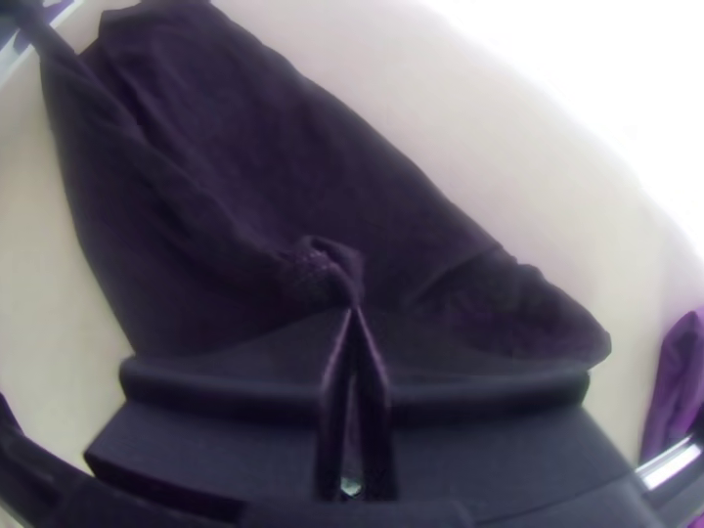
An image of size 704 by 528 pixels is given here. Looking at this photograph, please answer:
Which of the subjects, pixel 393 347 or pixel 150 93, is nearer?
pixel 393 347

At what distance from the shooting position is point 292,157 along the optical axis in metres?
0.229

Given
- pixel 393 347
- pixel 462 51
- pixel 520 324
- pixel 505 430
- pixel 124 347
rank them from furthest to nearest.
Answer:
pixel 462 51
pixel 124 347
pixel 520 324
pixel 393 347
pixel 505 430

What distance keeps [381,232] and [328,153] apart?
69mm

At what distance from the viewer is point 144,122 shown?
231mm

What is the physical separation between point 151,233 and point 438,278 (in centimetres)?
19.8

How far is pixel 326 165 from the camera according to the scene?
0.736ft

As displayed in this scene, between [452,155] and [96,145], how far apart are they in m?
0.308

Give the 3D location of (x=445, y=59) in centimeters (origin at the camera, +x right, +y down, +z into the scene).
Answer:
(8.6, -18.6, 25.8)

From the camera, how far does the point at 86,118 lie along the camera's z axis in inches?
8.84

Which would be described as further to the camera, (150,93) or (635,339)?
(150,93)

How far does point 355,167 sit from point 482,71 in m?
0.164

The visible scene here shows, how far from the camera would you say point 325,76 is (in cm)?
25.7

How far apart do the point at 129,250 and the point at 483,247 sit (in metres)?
0.246

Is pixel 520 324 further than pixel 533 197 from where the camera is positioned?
No

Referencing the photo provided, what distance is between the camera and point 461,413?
0.130 ft

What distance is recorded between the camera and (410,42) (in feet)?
0.862

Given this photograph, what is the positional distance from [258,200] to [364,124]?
0.093 m

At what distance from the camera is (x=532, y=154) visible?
0.238 m

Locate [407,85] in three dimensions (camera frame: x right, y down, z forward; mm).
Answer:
(47, -150, 253)

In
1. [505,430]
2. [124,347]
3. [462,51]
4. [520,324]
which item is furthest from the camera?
[462,51]

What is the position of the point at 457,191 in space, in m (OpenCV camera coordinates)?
(0.077, -0.052, 0.234)

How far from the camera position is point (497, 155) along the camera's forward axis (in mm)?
238
